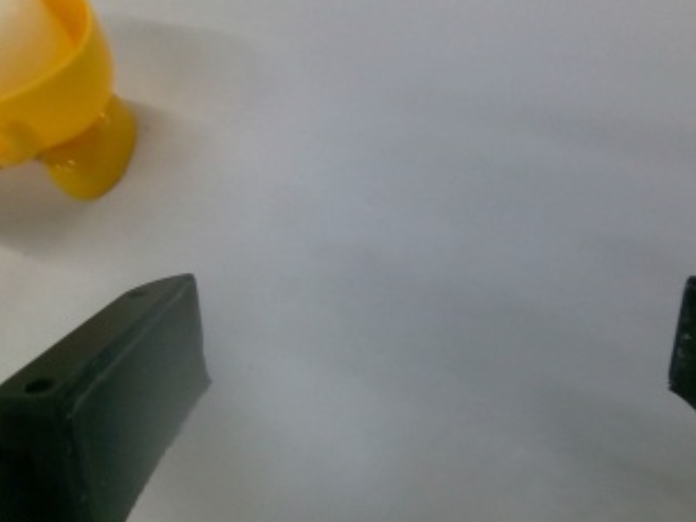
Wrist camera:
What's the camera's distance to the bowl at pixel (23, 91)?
approx. 15.3 cm

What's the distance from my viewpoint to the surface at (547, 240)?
approx. 15.2 cm

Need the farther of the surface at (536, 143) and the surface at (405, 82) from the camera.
the surface at (405, 82)

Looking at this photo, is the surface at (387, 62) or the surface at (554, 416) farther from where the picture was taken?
the surface at (387, 62)

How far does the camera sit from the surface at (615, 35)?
approx. 18.3 cm

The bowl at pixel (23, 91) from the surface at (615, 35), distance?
approx. 20.7 cm

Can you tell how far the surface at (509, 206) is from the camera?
approx. 16.0 cm

